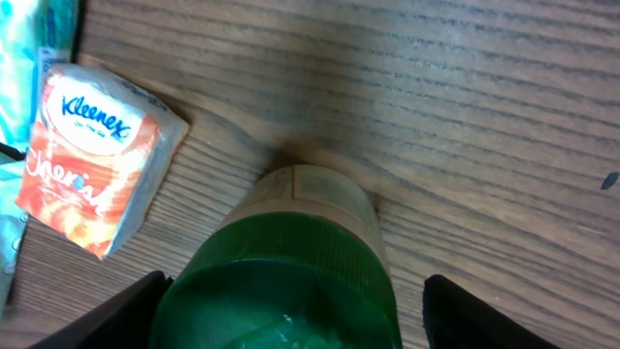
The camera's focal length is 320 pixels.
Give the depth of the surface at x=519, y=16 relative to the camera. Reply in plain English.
The surface at x=519, y=16 sits 0.126 metres from the camera.

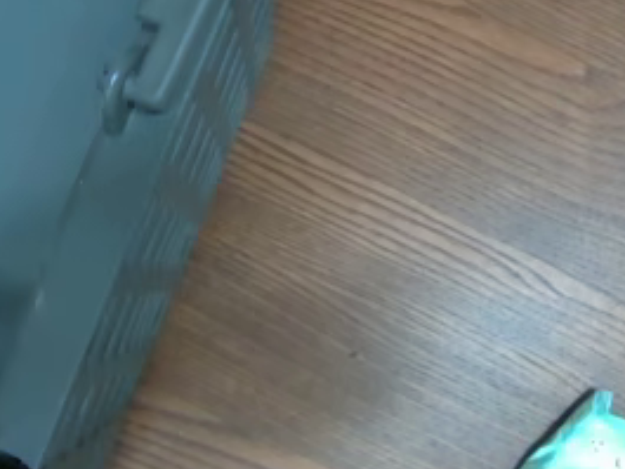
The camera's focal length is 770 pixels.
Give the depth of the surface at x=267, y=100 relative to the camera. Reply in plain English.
The surface at x=267, y=100 sits 0.462 metres from the camera.

